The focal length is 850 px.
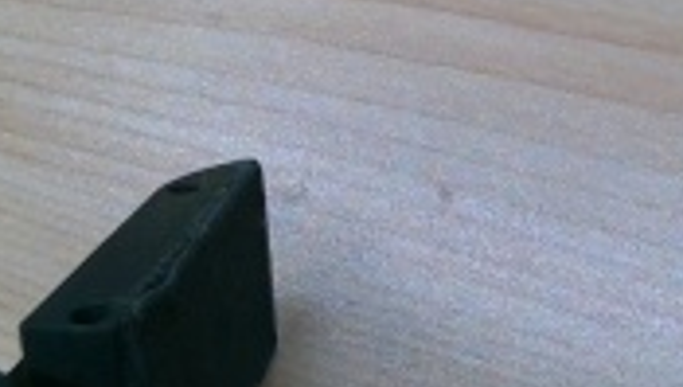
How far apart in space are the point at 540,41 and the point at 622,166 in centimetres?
2.4

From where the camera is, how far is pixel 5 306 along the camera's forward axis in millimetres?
114

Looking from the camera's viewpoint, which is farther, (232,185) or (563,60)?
(563,60)

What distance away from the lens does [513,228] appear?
10.9 centimetres

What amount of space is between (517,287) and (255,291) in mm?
34

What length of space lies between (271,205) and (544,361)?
0.041 meters

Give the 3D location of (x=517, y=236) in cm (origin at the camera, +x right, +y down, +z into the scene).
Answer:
(2.3, 0.6, 10.8)

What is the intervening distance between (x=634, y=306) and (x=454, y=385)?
2.4 centimetres

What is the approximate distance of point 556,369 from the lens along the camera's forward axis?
0.099 m

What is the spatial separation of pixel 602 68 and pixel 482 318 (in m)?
0.042

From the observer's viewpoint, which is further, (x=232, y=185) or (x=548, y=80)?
(x=548, y=80)

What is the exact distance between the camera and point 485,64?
0.122 metres

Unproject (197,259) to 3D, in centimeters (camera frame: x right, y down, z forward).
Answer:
(-1.2, 0.6, 7.5)

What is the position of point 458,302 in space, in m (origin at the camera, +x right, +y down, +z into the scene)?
(0.015, 0.014, 0.105)

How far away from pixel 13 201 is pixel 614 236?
0.262 feet

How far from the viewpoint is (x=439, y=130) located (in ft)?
0.385

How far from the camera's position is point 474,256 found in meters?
0.108

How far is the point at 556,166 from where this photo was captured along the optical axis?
0.112 m

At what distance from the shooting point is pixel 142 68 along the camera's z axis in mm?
130

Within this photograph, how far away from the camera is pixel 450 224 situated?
0.110 m
